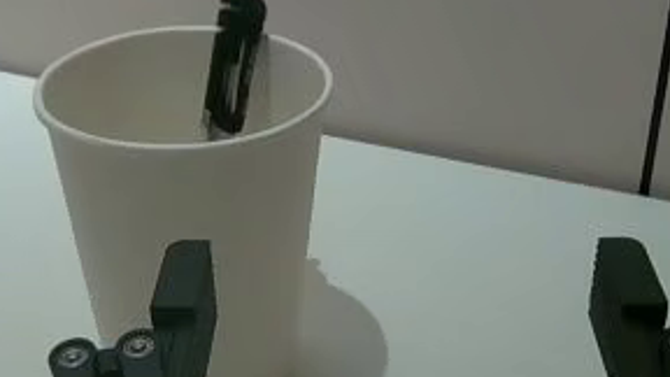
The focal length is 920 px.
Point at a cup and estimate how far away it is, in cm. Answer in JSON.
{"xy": [180, 189], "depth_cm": 24.1}
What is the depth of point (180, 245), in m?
0.16
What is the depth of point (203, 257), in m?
0.16
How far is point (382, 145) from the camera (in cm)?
48.5
